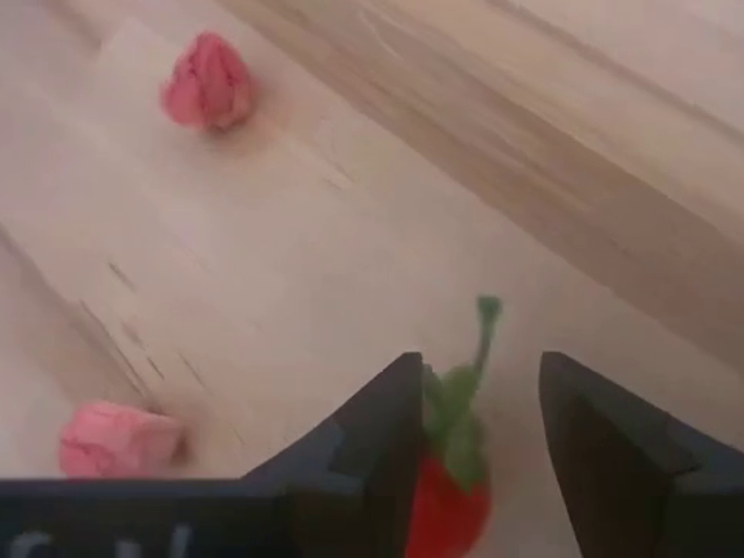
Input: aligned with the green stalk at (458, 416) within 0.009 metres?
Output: no
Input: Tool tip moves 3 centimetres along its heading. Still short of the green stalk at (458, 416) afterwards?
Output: no
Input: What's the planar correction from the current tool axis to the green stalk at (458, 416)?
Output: left by 0.006 metres, down by 0.022 metres
